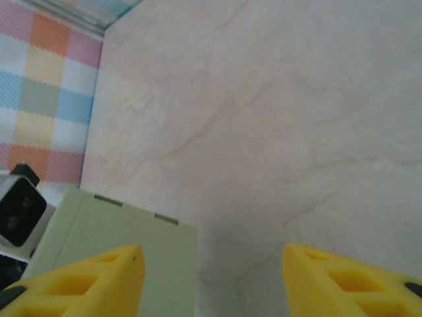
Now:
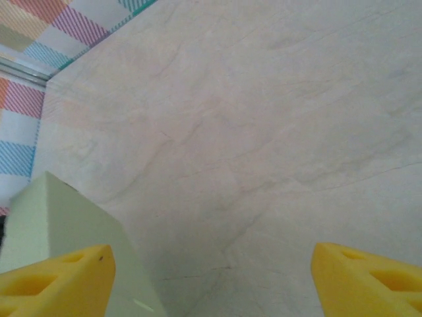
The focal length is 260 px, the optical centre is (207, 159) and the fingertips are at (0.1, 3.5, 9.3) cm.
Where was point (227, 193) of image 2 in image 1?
[296, 164]
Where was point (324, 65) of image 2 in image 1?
out of view
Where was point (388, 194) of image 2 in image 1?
out of view
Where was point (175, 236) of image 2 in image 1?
[232, 202]
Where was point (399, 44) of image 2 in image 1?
out of view
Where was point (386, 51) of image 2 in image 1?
out of view
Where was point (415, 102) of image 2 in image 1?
out of view
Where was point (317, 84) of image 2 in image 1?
out of view
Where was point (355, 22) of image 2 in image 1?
out of view
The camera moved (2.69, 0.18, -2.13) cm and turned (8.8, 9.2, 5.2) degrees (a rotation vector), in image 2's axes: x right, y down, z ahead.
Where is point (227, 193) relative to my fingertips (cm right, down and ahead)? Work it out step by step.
Same point in image 1: (296, 164)
Lens distortion: small
Corrected for the turn = (296, 164) rotated by (-8.8, -9.2, -5.2) degrees = (254, 197)
Disparity in x = 254 - 227 = 27 px
Pixels from centre = 254 - 207 = 47 px
Depth = (focal length × move right - pixels from centre × move ahead) / disparity = (260 × 2.69 - 47 × (-2.13)) / 27 = (699.4 - (-100.11)) / 27 = 799.51 / 27 = 29.6 cm
Right of the camera = (x - centre x) × depth / focal length = (227 - 207) × 29.6 / 260 = 2.3 cm
Down from the camera = (y - centre y) × depth / focal length = (193 - 159) × 29.6 / 260 = 3.9 cm
Offset = (right, down, depth) - fingertips = (2.3, 3.9, 29.6) - (0.1, 3.5, 9.3) = (2.2, 0.4, 20.3) cm
Between the fingers? no
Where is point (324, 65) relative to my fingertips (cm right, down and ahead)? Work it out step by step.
Same point in image 1: out of view, so can't triangulate
Estimated depth ≈ 24.9 cm
Right of the camera = (x - centre x) × depth / focal length = (324 - 207) × 24.9 / 260 = 11.2 cm
Down from the camera = (y - centre y) × depth / focal length = (65 - 159) × 24.9 / 260 = -9.0 cm
Offset = (right, down, depth) - fingertips = (11.2, -9.0, 24.9) - (0.1, 3.5, 9.3) = (11.1, -12.5, 15.6) cm
Between the fingers? no
